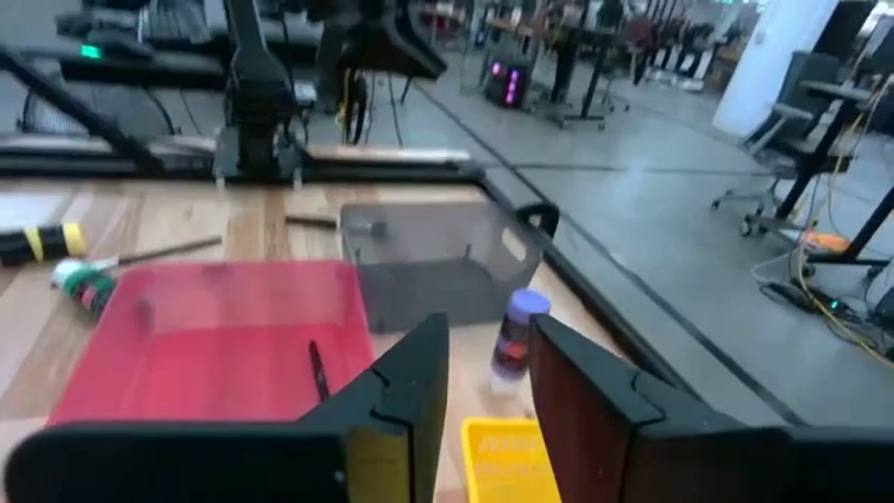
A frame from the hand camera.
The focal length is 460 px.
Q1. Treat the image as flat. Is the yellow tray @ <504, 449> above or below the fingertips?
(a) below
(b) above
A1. a

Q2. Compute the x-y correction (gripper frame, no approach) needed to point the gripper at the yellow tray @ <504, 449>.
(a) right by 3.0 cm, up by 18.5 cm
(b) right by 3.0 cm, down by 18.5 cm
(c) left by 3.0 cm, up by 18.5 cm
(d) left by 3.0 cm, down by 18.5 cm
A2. b

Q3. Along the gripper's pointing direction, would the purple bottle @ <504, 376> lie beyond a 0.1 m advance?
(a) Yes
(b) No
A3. a

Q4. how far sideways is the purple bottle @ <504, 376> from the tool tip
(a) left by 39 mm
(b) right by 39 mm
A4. b

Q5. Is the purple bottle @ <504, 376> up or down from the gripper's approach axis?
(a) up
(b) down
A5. b

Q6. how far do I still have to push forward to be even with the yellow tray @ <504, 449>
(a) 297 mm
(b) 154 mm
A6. b

